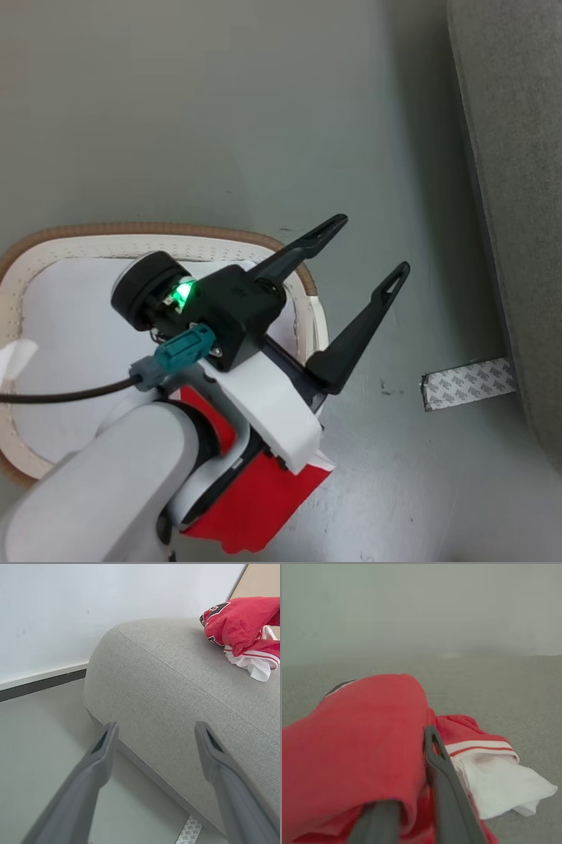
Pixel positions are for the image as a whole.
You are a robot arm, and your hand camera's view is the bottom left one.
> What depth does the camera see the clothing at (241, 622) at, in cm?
33.4 centimetres
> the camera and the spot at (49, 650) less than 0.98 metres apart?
yes
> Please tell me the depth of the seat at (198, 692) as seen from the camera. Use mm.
337 millimetres
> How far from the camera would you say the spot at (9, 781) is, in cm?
41.9 centimetres
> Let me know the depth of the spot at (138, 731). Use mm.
413 millimetres
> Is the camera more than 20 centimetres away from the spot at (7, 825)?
yes
